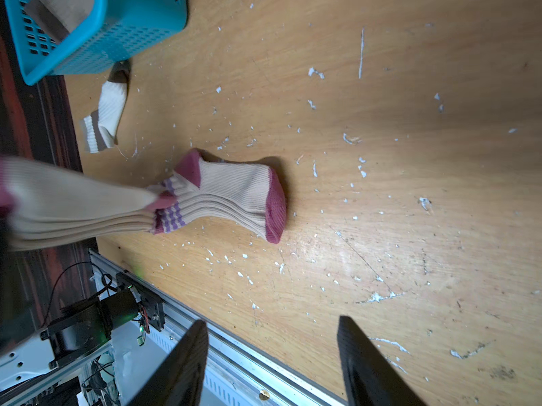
> Must the blue basket seen at (124, 26) go left or right to be in the horizontal centre of the picture?
right
> In this image, would the argyle sock seen at (236, 192) be right or left of the blue basket seen at (124, 26)?
right
> Ignoring horizontal offset, is the argyle sock seen at (236, 192) down or up from the blue basket seen at (124, 26) in the frame?
down
> do the fingertips overshoot the argyle sock seen at (236, 192) when the gripper goes 9.6 centimeters forward?
No
